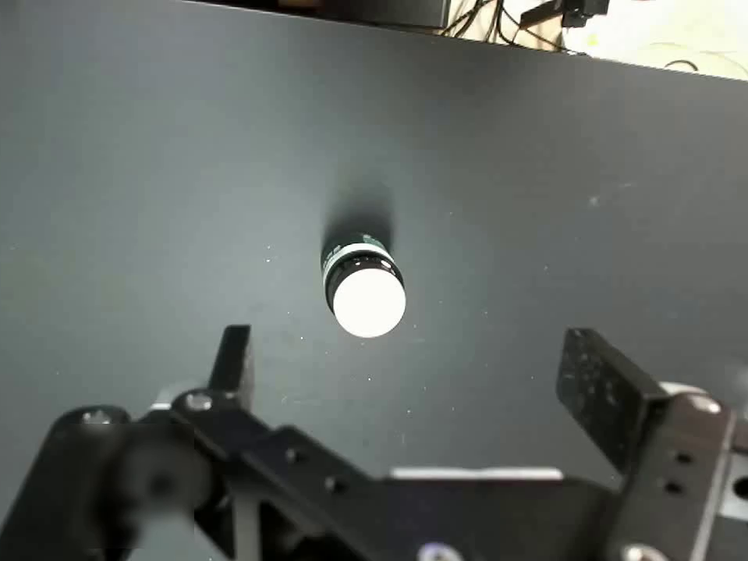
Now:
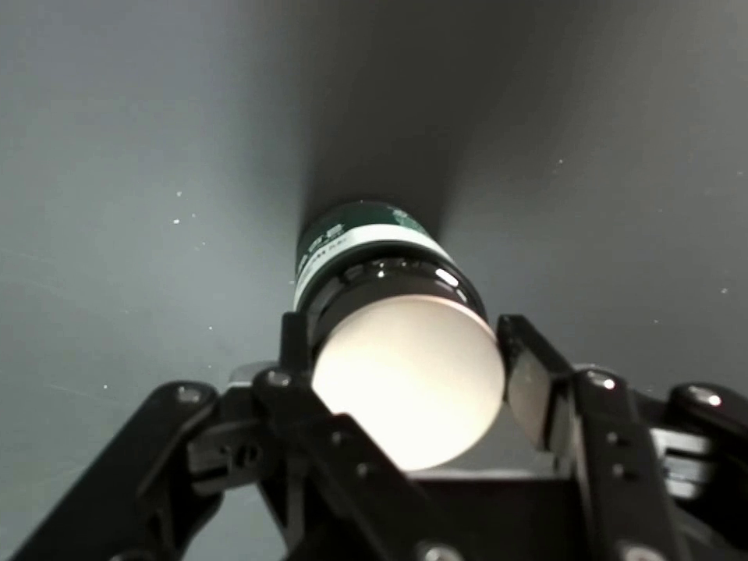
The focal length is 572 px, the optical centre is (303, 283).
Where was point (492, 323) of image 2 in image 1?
[430, 296]
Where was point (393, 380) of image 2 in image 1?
[372, 312]
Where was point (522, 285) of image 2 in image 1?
[442, 275]
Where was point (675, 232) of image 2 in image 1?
[514, 241]
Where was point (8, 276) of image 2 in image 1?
[188, 296]
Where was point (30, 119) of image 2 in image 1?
[199, 221]
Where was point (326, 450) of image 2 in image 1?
on the gripper
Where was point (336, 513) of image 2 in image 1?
on the gripper
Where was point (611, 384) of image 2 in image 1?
on the gripper
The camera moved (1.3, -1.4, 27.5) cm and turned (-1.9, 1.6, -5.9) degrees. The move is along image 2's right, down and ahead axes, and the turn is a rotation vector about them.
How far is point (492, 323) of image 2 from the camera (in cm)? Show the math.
Same point in image 1: (430, 296)
Lens distortion: small
Corrected for the turn = (430, 296) rotated by (1.9, -1.6, 5.9) degrees = (412, 289)
Parallax in x = 412 - 492 = -80 px
Pixels from centre = 412 - 303 = 109 px
Depth = (focal length * move right - pixels from centre * move ahead) / parallax = (572 * 1.3 - 109 * 27.5) / (-80) = (743.6 - 2997.5) / (-80) = -2253.9 / (-80) = 28.2 cm
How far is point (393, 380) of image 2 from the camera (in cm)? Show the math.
Same point in image 1: (372, 312)
Lens distortion: small
Corrected for the turn = (372, 312) rotated by (1.9, -1.6, 5.9) degrees = (353, 299)
Parallax in y = 299 - 380 = -81 px
Pixels from centre = 299 - 283 = 16 px
Depth = (focal length * move down - pixels from centre * move ahead) / parallax = (572 * (-1.4) - 16 * 27.5) / (-81) = (-800.8 - 440) / (-81) = -1240.8 / (-81) = 15.3 cm
